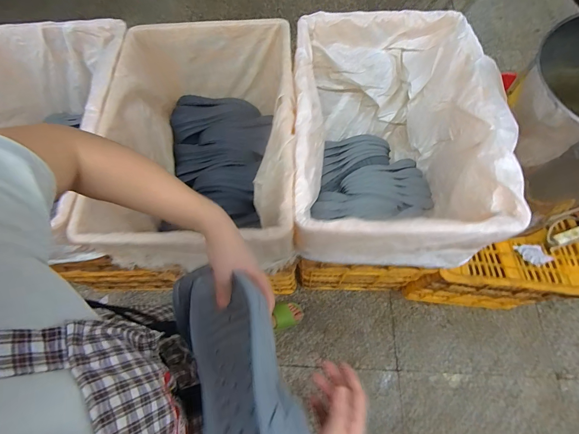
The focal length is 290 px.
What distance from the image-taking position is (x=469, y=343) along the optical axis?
1217 mm

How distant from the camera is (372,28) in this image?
2.802 ft

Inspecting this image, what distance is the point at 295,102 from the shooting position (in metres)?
0.70

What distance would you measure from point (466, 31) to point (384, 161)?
40.7 cm

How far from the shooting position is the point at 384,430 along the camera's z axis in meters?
1.10

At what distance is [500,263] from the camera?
967 millimetres

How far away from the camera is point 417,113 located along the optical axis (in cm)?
94.3

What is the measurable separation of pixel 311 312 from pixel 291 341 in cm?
14.6

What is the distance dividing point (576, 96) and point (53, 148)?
1171 mm

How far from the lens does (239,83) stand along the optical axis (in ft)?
3.46

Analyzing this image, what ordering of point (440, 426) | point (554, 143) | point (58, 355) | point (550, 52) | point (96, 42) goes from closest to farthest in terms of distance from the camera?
point (58, 355), point (554, 143), point (550, 52), point (96, 42), point (440, 426)

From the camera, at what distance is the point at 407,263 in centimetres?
75.9

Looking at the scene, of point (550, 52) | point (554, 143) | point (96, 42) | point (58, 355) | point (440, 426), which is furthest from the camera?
point (440, 426)

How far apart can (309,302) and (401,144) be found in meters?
0.76

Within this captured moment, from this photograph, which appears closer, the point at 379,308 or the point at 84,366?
the point at 84,366

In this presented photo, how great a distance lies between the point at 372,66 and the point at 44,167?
36.71 inches

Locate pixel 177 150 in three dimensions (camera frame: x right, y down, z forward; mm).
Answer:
(-400, -238, 1045)

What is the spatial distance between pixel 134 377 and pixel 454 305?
135.1cm

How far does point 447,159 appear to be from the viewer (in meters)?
0.85

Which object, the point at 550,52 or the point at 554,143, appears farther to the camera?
the point at 550,52

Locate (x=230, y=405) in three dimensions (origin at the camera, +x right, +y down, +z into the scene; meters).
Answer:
(-0.057, 0.183, 0.285)

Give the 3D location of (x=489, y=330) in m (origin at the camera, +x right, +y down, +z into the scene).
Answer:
(0.840, 0.477, 1.233)

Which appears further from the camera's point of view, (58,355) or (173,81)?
(173,81)
